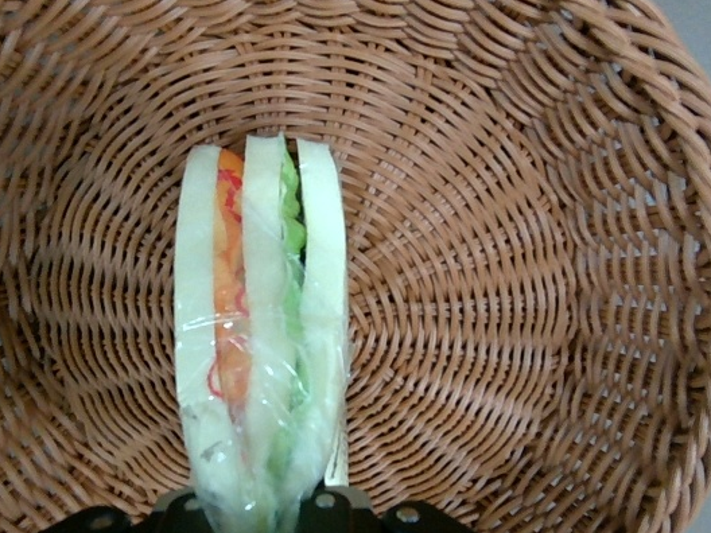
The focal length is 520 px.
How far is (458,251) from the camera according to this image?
0.199 m

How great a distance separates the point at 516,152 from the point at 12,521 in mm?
235

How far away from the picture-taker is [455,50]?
0.591 feet

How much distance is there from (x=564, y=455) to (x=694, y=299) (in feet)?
0.265

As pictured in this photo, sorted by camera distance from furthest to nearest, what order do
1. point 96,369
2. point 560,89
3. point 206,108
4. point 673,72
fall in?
point 96,369 > point 206,108 > point 560,89 > point 673,72

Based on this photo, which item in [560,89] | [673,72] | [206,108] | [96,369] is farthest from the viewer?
[96,369]

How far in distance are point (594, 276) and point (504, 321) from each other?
3.7cm

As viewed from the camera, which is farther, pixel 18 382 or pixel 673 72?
pixel 18 382

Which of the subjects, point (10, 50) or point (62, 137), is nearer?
point (10, 50)

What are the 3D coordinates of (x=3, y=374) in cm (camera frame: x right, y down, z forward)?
(-13.8, 4.3, 20.0)

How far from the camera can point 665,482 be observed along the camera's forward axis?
176 millimetres

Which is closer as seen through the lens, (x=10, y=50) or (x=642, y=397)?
(x=10, y=50)

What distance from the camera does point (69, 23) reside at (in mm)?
161

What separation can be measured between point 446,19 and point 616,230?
93mm

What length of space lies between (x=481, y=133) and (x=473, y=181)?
1.7 centimetres

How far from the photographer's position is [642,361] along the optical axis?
0.613 ft

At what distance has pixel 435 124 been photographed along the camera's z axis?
191mm

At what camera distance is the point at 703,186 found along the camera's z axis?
15.2cm

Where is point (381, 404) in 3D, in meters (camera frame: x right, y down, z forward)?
(0.011, 0.057, 0.215)

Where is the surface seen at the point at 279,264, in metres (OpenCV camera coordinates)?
(-0.021, -0.001, 0.143)

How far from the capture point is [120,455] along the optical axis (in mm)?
221

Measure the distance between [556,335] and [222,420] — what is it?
141 mm

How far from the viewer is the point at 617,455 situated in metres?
0.194
